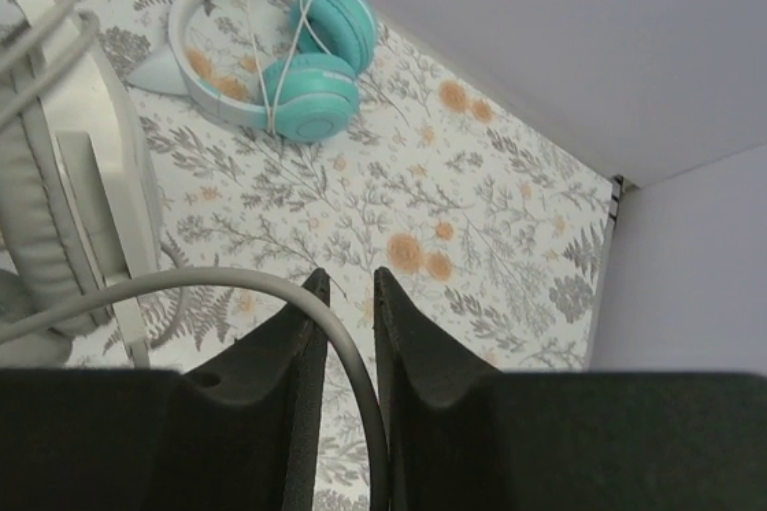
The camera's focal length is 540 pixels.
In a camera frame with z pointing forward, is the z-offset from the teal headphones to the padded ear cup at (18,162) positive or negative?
Negative
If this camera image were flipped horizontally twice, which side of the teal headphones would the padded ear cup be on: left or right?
Left
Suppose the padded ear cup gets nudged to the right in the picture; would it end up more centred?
Yes
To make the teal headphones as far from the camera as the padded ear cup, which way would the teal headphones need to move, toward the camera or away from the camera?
Toward the camera
